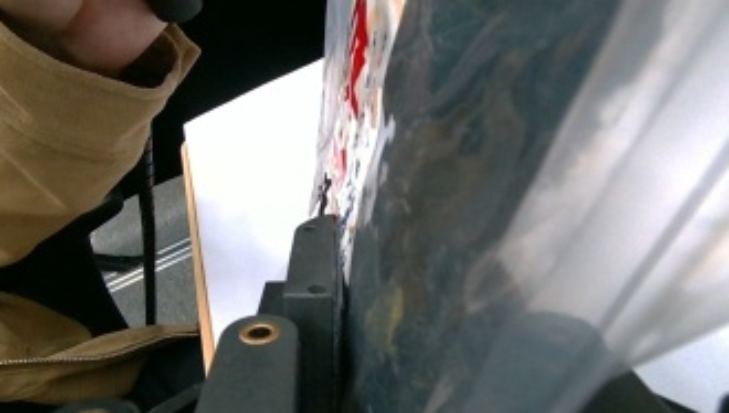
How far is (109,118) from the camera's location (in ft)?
0.846

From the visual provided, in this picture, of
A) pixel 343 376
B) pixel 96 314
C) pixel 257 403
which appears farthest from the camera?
pixel 96 314

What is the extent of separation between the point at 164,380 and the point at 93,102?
0.248 metres

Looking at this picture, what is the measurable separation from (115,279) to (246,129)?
1173 mm

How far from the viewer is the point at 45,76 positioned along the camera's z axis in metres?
0.231

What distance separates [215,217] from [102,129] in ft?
0.506

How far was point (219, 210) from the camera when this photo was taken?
1.337 ft

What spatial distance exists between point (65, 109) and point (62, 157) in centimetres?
3.5

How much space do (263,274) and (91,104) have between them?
0.155 metres

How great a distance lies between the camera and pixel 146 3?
22.9cm

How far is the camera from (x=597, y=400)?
6.2cm

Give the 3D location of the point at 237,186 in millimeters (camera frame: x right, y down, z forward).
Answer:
(-114, -18, 425)

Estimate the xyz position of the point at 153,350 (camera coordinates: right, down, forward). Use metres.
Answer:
(-0.188, 0.128, 0.414)

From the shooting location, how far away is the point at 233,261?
35.8 cm

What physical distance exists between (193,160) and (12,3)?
0.918ft

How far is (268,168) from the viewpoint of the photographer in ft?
1.407

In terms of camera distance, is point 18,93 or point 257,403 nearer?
point 257,403

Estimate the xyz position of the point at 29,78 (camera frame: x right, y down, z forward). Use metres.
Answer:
(-0.166, -0.063, 0.230)

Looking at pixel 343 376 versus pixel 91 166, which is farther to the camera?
pixel 91 166

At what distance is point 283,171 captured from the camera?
16.55 inches

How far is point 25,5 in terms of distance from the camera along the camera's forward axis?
0.207 meters

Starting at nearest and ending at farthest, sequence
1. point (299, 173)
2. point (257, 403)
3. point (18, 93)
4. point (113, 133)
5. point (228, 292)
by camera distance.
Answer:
point (257, 403)
point (18, 93)
point (113, 133)
point (228, 292)
point (299, 173)

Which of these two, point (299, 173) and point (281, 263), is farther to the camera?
point (299, 173)
